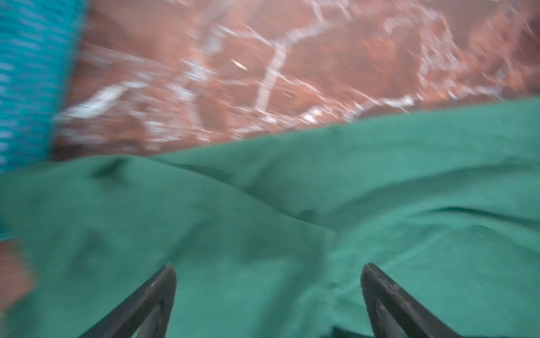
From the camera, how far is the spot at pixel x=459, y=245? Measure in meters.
0.15 m.
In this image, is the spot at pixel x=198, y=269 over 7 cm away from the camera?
Yes.
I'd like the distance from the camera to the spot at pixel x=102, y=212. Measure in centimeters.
16 cm.
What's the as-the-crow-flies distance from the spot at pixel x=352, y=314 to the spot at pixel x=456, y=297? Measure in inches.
3 in.
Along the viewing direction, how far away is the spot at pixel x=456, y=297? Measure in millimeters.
148 mm.
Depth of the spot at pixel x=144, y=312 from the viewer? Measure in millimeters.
72 mm.
